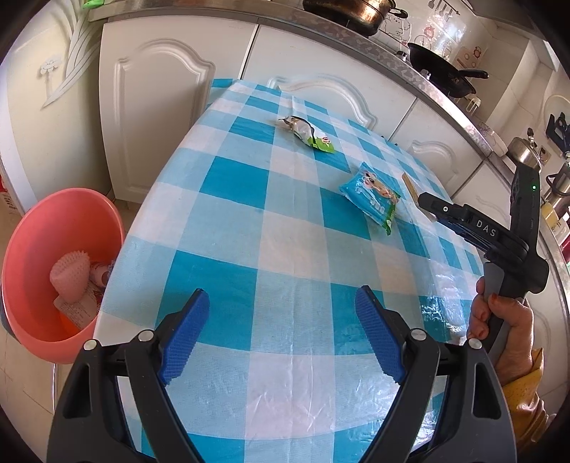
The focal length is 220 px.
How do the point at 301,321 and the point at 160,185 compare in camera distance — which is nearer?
the point at 301,321

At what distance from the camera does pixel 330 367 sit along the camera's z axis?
4.77 inches

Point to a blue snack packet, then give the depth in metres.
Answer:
(372,198), 0.236 metres

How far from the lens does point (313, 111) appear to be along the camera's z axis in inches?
15.84

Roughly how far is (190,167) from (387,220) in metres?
0.21

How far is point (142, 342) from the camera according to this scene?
0.205 feet

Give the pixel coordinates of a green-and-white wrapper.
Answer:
(308,134)

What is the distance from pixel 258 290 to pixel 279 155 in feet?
0.55

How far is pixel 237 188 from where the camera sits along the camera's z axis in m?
0.19

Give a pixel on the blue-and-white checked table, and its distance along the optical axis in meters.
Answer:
(271, 249), 0.161 meters

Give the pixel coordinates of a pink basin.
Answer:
(61, 271)

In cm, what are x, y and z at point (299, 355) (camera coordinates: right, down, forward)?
(1.1, 7.7, 12.1)

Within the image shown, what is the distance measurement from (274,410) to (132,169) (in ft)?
2.41

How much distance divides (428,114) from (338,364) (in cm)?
62.4

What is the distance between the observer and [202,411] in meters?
0.08

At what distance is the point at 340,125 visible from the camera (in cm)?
40.7

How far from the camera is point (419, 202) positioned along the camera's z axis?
8.07 inches

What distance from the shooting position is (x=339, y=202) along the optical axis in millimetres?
230

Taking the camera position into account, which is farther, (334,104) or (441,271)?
(334,104)

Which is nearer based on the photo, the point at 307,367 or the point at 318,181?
the point at 307,367

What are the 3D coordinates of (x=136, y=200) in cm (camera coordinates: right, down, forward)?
(-53.2, -11.8, 67.0)
